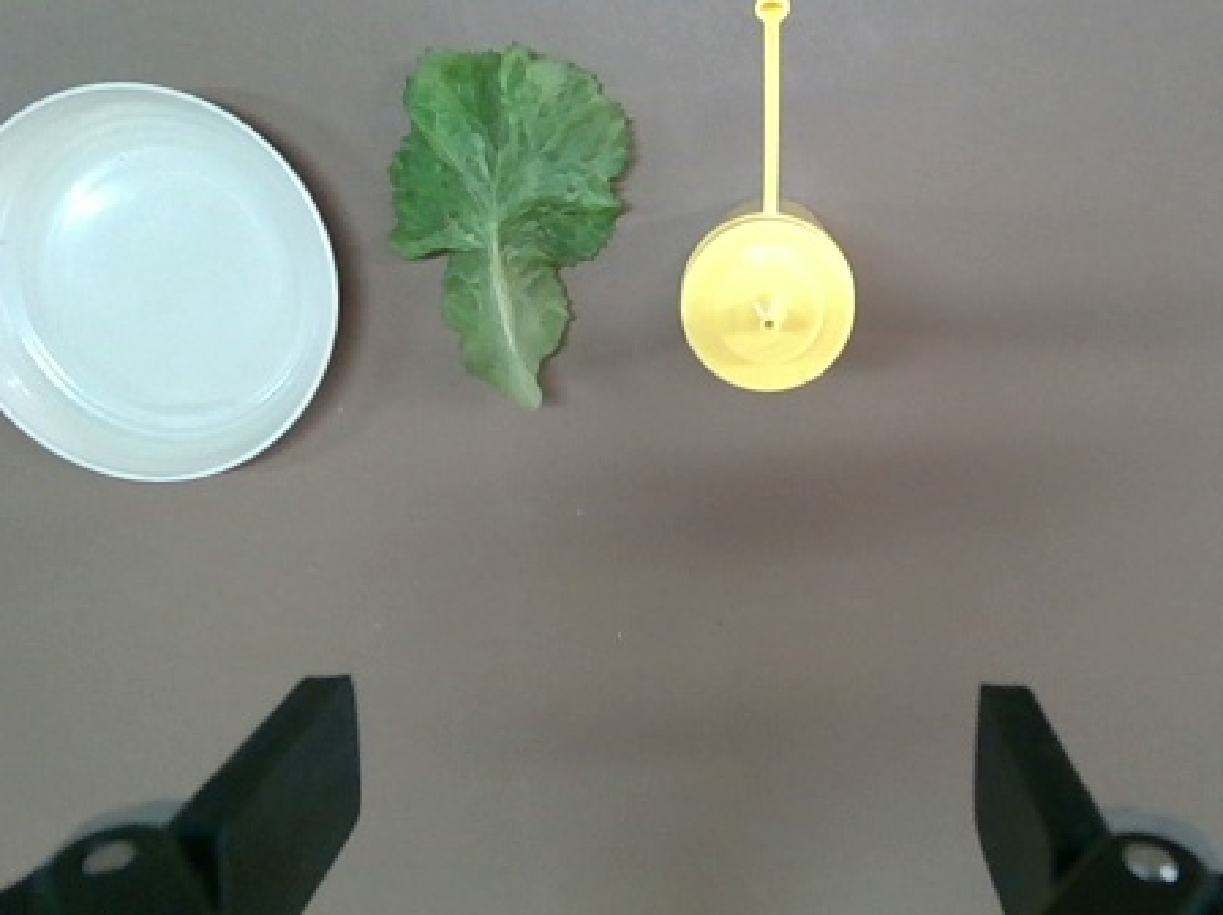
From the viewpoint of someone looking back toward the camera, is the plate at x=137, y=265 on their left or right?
right
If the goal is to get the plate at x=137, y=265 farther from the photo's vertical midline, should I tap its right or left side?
right
